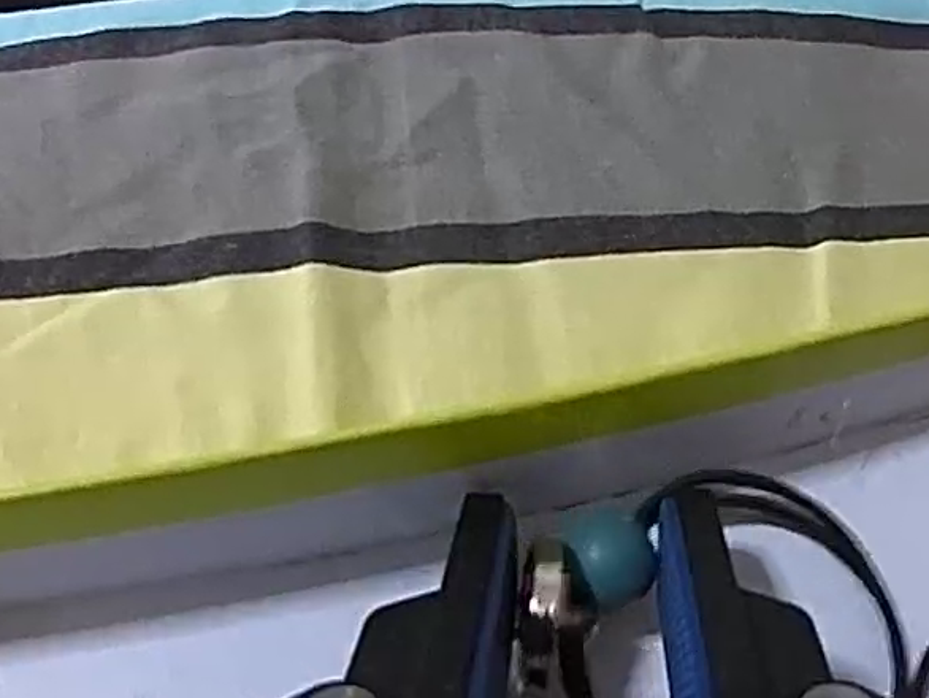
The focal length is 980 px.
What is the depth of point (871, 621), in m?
0.136
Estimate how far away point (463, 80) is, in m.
0.181
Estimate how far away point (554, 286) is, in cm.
16.1
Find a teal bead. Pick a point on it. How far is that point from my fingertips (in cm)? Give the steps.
Where the fingertips would meet: at (580, 524), depth ≈ 13.1 cm
Teal bead: at (609, 549), depth ≈ 12.0 cm
Ahead = object depth − fingertip depth = 12.0 − 13.1 = -1.1 cm
Right of the fingertips ≈ 0.4 cm
Down from the fingertips ≈ 0.1 cm
Distance = √(ahead² + right² + down²) = √((-1.1)² + 0.4² + 0.1²) = 1.2 cm
